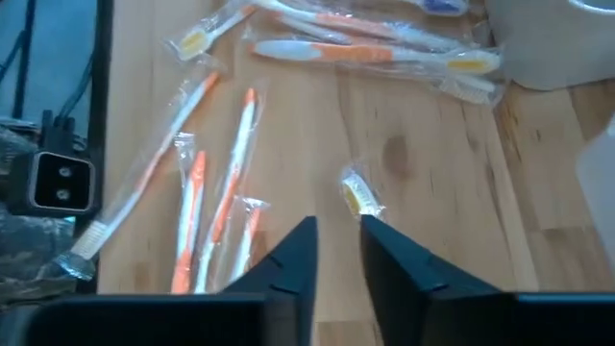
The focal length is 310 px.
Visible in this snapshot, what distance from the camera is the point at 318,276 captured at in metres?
0.20

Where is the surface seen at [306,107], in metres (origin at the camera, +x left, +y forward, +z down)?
(0.006, 0.232, -0.049)

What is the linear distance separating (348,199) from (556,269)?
0.12 m

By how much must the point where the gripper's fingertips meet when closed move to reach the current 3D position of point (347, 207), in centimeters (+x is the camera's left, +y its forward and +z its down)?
(-1.2, 10.0, 0.5)

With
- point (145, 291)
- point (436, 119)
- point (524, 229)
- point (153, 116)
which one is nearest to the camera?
point (524, 229)

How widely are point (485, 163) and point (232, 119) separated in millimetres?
184

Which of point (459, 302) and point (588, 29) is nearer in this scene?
point (459, 302)

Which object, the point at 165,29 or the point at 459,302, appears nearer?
the point at 459,302

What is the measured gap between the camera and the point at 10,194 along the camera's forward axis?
220 millimetres

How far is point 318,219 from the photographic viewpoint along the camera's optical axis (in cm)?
21.2

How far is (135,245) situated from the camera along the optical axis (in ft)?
0.81

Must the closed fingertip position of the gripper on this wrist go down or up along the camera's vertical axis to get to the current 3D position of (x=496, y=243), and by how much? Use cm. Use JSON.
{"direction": "down", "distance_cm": 2.3}

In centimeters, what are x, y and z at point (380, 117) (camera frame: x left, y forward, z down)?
(-4.6, 21.6, -3.8)

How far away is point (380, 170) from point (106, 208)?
22.4 cm

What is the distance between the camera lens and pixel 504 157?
190mm

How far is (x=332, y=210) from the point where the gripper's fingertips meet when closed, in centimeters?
10.2

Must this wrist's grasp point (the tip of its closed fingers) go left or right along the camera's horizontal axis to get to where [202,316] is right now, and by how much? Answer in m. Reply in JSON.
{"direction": "left", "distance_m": 0.023}

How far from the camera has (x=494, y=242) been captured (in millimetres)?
182

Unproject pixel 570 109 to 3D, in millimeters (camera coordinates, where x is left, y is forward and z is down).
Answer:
(-156, 186, -39)

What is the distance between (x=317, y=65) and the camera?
236mm

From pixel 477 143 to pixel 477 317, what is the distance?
178mm

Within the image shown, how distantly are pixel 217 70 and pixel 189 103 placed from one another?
36mm

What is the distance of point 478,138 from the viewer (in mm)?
196

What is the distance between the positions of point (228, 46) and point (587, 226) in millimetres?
278

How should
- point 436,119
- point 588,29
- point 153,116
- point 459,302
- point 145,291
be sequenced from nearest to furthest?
point 459,302 < point 588,29 < point 436,119 < point 145,291 < point 153,116

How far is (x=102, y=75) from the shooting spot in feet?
0.97

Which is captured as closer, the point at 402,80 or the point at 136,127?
the point at 402,80
